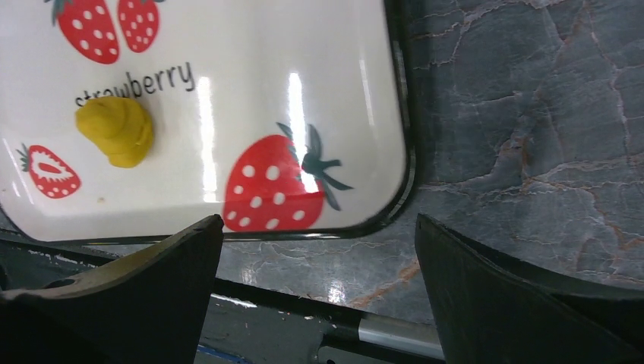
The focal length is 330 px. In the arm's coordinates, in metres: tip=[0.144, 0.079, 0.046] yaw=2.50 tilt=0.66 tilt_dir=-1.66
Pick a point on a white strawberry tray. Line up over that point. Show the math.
White strawberry tray: pixel (250, 91)
Spot straight below the gripper: (346, 192)
Error right in the image ≈ -0.057 m
Error up in the image ≈ 0.053 m
Image right, in the arm's axes = (cos(yaw), sin(yaw)) = (cos(2.50), sin(2.50)) = (-0.801, 0.598)
Image up, in the arm's axes = (-sin(yaw), cos(yaw)) = (-0.598, -0.801)
Move = error right × image right + error up × image up = -0.057 × (-0.801, 0.598) + 0.053 × (-0.598, -0.801) = (0.014, -0.077) m
New position = tip + move = (0.144, 0.079) + (0.014, -0.077) = (0.158, 0.002) m
Length of the move = √(0.014² + (-0.077)²) = 0.078 m
Lined up to begin with (within 0.02 m)? 0.078 ≥ 0.02, so no
